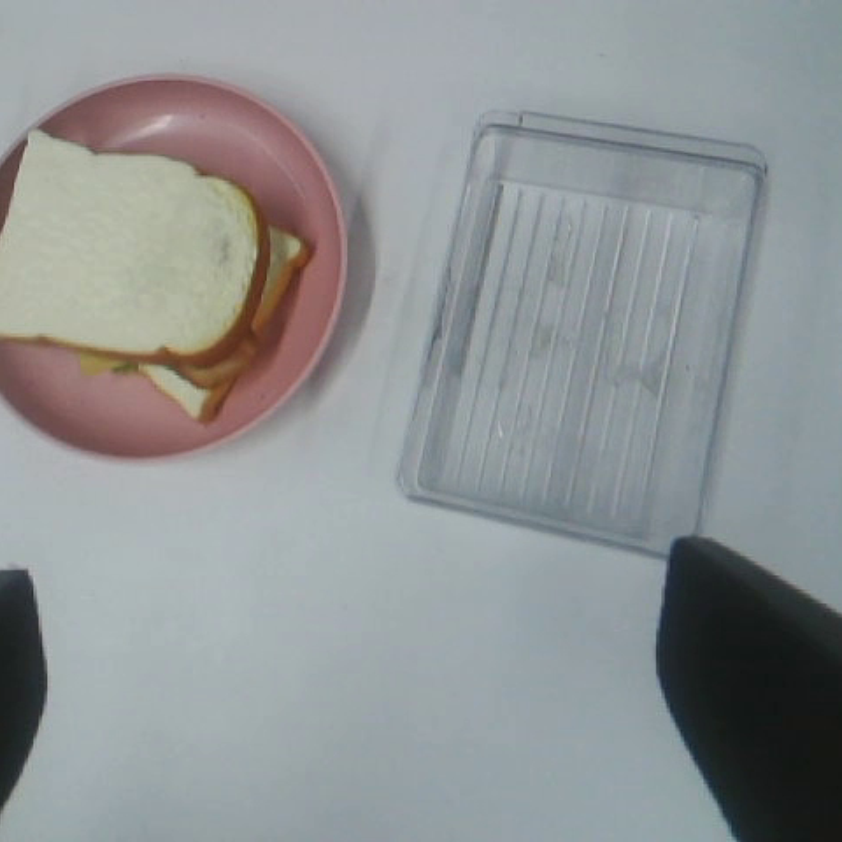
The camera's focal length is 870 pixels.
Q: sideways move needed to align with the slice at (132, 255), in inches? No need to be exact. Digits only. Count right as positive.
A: -4
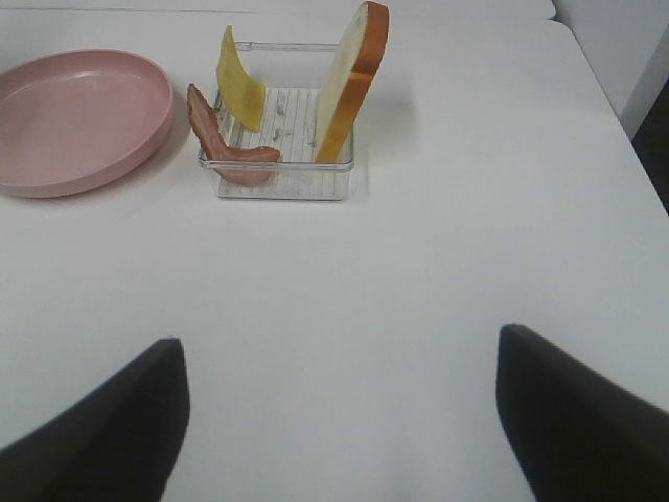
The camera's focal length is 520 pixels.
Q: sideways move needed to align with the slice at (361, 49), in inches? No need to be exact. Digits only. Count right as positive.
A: +1
